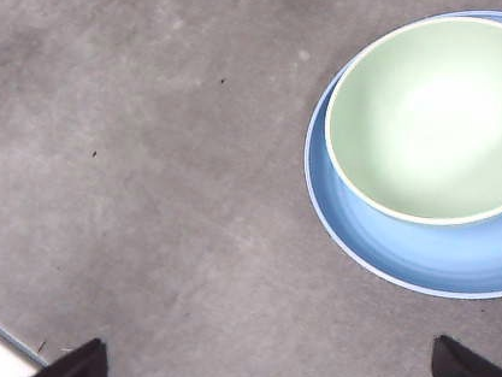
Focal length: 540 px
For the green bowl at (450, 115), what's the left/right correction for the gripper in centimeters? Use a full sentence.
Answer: Centering the tool tip on the green bowl calls for a sideways translation of 12.6cm to the right.
